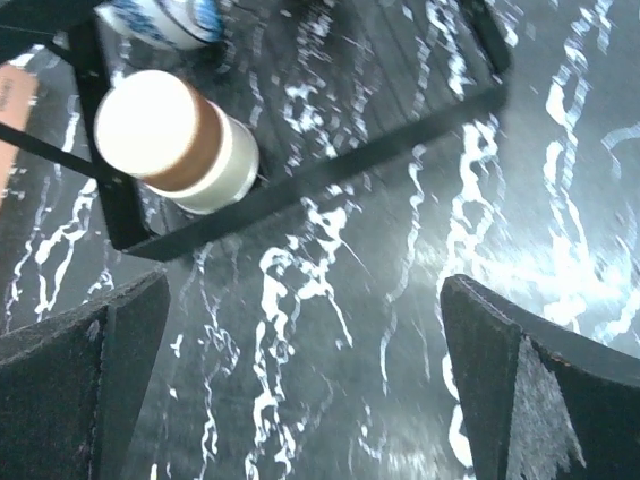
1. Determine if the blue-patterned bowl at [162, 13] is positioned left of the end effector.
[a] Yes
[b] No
a
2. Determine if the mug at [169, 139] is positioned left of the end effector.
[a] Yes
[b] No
a
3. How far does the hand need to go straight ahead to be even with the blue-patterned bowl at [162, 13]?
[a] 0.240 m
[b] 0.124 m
a
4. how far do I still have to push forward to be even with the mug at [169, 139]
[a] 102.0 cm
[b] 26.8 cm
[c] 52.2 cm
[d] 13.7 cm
d
